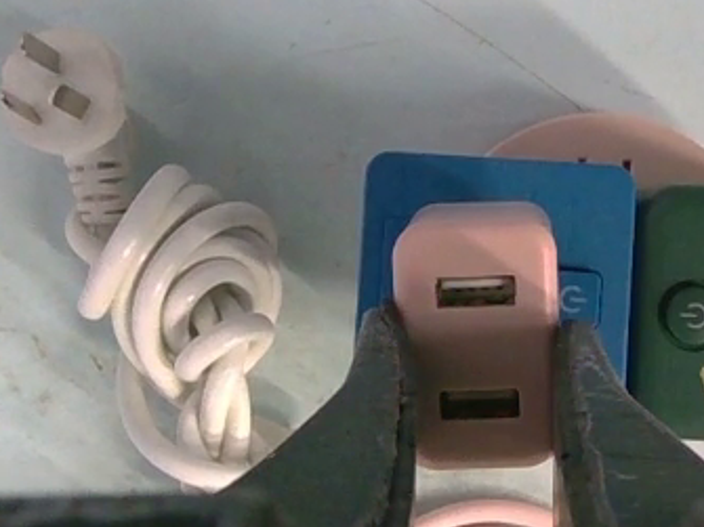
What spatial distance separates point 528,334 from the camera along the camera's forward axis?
0.454 ft

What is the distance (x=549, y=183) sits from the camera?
0.189m

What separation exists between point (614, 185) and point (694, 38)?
0.358ft

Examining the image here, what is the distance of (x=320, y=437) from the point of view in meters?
0.096

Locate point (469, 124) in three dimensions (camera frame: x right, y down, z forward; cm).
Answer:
(3.7, -4.3, 28.0)

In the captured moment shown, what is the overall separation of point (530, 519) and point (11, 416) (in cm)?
16.7

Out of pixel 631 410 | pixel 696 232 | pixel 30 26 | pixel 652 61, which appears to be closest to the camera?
pixel 631 410

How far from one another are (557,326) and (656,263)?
63 mm

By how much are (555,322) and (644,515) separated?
0.066 metres

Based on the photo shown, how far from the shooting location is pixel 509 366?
139 millimetres

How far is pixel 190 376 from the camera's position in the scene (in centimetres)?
25.3

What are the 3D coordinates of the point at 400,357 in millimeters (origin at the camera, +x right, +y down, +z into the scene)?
(7, 13, 125)

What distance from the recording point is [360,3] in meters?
0.282

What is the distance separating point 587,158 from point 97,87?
0.139 meters

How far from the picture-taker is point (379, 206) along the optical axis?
7.69 inches

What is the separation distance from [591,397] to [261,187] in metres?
0.201

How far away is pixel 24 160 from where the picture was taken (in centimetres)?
30.3

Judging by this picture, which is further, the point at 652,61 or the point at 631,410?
the point at 652,61

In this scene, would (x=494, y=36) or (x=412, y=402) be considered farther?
(x=494, y=36)

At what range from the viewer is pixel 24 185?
303 millimetres

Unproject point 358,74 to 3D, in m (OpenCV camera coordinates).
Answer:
(0.003, -0.059, 0.284)

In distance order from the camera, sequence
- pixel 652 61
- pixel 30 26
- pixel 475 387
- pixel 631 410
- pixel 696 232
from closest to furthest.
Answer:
pixel 631 410, pixel 475 387, pixel 696 232, pixel 652 61, pixel 30 26

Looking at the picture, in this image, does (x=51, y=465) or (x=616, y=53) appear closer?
(x=616, y=53)
